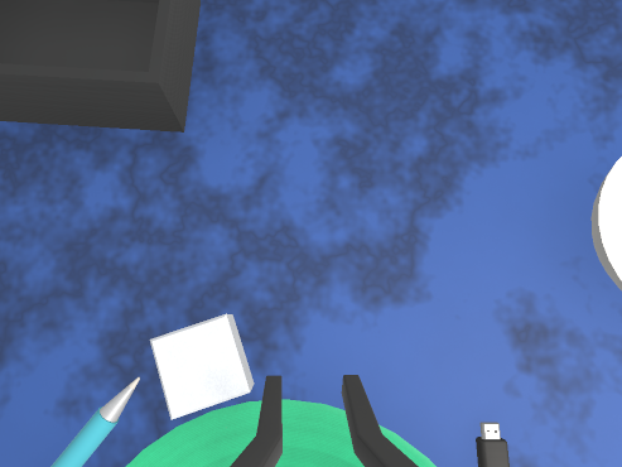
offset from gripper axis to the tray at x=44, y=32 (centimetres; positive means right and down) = [-14.3, -12.0]
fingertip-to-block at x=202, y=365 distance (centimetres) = 5.0
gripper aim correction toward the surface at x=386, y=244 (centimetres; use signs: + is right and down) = [+4.3, -2.1]
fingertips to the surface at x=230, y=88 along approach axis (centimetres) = 12.5
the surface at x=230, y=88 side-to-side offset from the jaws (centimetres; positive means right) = -3.8
